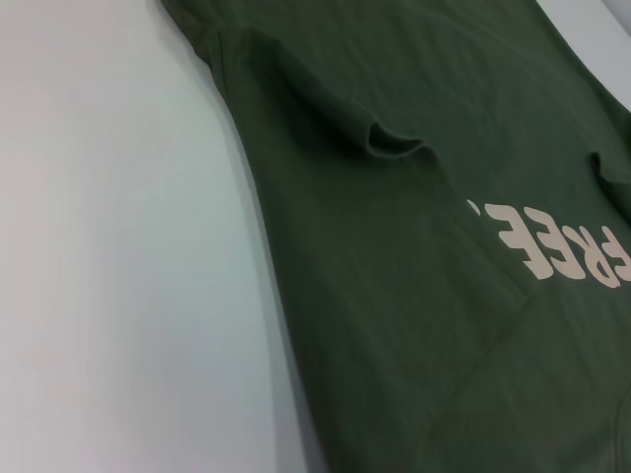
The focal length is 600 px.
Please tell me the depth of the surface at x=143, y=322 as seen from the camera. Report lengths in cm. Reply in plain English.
The depth is 20.4 cm.
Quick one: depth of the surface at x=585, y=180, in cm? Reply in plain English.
I'd say 48.6 cm.
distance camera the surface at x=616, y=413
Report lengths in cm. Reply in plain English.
About 31.9 cm.
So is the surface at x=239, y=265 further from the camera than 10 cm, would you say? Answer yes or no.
Yes
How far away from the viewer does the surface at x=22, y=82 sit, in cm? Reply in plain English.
Somewhere near 23.6 cm.
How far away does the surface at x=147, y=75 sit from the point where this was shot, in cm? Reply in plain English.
The camera is 27.7 cm from the surface at x=147, y=75.
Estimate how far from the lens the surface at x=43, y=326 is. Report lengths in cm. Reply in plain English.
Roughly 18.6 cm from the viewpoint.
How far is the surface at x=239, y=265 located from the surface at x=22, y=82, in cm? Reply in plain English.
I get 11.0 cm.
